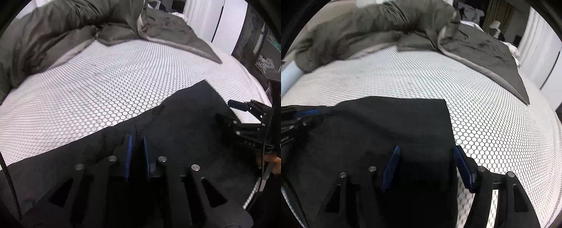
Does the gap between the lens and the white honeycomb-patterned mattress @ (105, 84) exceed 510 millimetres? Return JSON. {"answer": false}
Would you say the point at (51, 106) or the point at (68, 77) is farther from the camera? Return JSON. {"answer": "point at (68, 77)"}
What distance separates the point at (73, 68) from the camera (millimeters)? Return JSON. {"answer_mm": 298}
